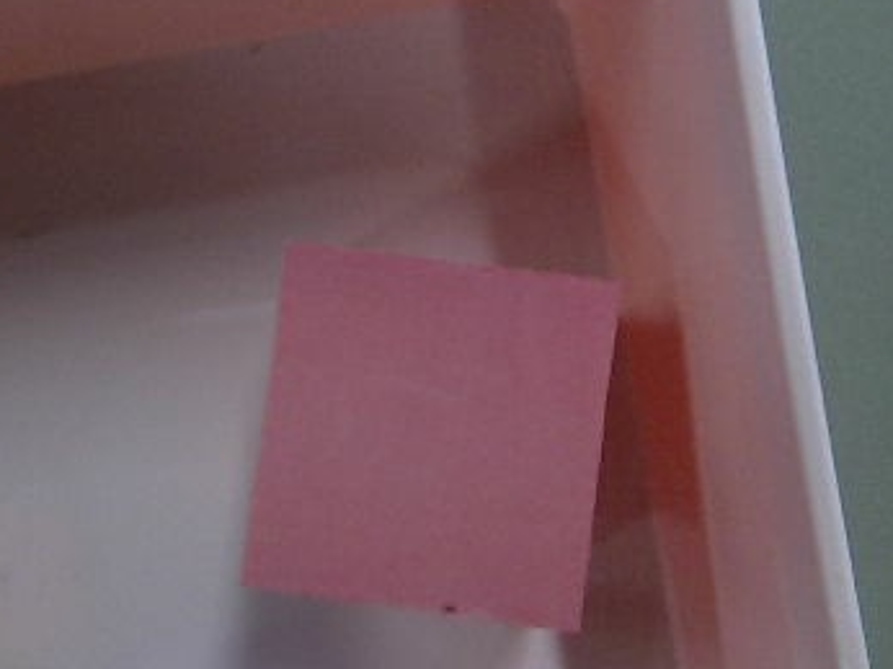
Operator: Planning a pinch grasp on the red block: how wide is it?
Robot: 6.0 cm.
